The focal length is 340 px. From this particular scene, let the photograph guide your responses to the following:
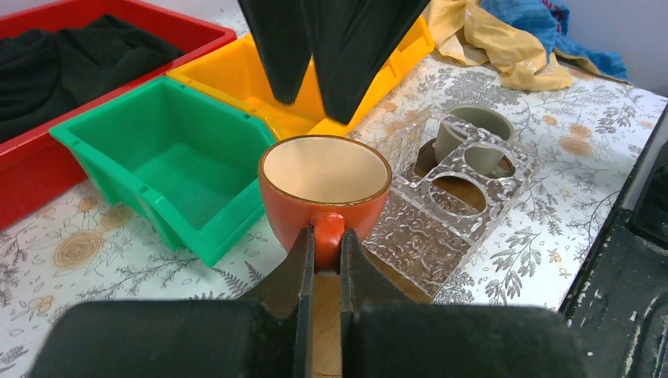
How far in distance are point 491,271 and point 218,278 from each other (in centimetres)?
23.9

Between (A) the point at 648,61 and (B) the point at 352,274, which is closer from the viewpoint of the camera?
(B) the point at 352,274

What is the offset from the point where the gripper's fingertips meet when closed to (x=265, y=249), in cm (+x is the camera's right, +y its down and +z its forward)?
(-6.2, 3.3, 15.9)

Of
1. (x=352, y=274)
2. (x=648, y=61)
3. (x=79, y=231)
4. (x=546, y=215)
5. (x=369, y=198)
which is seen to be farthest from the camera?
(x=648, y=61)

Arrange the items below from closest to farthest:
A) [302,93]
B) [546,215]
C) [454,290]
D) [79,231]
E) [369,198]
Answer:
[369,198] → [454,290] → [79,231] → [546,215] → [302,93]

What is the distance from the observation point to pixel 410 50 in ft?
1.62

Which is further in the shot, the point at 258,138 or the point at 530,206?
the point at 530,206

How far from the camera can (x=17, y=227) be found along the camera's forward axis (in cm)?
31.4

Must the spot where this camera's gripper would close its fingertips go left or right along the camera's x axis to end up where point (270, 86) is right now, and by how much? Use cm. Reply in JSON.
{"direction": "left", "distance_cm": 3.8}

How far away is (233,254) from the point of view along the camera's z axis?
0.994 ft

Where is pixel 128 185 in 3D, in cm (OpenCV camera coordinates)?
(-15.4, -0.5, 24.9)

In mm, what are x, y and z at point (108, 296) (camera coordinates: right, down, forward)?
(-185, 84, 273)

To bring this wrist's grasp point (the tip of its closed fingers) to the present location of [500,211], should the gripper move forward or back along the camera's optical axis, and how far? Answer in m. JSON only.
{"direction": "forward", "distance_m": 0.061}

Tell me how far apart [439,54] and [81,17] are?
1.863ft

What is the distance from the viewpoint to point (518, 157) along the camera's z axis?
24.3 centimetres

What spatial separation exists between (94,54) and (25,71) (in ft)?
0.24

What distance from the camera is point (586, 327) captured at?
0.27 metres

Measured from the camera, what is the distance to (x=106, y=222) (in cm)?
32.2

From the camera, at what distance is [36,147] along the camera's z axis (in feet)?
0.94

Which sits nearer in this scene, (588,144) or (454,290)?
(454,290)

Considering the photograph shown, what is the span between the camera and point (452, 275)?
0.27m

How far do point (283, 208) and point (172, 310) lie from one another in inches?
4.41

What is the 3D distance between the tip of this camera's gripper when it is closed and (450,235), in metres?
0.17

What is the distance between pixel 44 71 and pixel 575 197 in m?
0.62

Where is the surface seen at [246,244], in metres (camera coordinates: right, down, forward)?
(-0.082, 0.048, 0.311)

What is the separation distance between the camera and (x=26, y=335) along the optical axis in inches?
9.86

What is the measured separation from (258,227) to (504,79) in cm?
44.3
